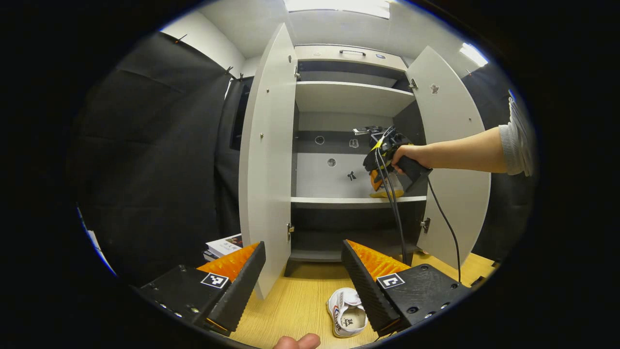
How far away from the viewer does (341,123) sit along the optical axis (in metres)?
0.662

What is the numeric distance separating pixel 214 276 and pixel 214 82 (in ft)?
3.761

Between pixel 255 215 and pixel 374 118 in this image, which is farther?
pixel 374 118

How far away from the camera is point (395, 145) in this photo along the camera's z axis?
334mm

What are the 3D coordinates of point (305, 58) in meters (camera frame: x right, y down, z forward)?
(-0.011, -0.539, 0.456)

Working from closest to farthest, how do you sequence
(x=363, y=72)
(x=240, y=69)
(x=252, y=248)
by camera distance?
(x=252, y=248)
(x=363, y=72)
(x=240, y=69)

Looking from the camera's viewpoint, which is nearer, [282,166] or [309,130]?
[282,166]

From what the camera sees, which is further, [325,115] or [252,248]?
[325,115]

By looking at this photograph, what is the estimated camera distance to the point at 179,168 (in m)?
0.588

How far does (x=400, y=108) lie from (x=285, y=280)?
0.886m

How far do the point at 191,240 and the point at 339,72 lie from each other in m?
1.228

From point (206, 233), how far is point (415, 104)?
4.240 ft

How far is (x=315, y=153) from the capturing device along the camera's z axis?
0.675 m

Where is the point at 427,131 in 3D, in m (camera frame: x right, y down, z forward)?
(0.397, -0.170, 0.383)

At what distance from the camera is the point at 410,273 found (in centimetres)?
6.3

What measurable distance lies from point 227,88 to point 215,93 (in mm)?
142

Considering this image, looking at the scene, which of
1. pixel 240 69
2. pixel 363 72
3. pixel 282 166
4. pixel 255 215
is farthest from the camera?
pixel 240 69

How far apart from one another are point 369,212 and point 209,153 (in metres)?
0.941

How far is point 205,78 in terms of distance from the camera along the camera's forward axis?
0.612m

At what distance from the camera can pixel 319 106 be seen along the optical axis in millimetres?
617

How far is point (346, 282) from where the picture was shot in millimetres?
386

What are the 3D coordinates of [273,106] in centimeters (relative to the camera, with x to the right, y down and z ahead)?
(-6.8, -15.4, 26.9)

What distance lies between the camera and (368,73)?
50.9 centimetres
